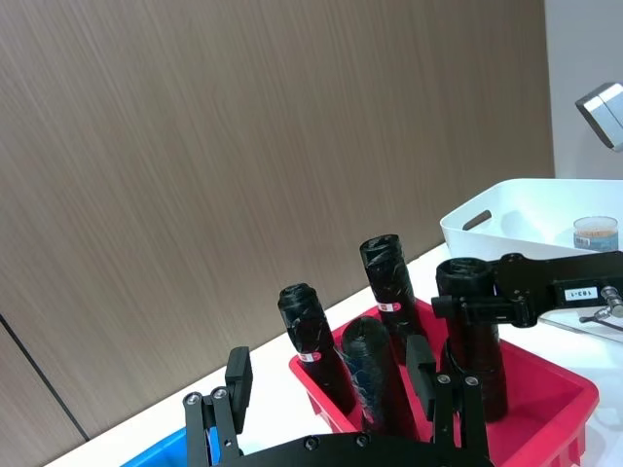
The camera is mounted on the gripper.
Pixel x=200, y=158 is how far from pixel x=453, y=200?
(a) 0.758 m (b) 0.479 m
b
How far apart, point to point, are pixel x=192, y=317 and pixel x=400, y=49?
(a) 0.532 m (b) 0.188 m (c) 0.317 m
a
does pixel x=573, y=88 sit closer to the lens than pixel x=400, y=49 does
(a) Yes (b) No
b
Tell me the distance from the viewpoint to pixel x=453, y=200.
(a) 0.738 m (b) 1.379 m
a
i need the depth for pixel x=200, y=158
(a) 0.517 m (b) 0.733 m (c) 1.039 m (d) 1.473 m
a
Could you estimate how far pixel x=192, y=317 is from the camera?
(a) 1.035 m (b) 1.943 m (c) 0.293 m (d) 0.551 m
d
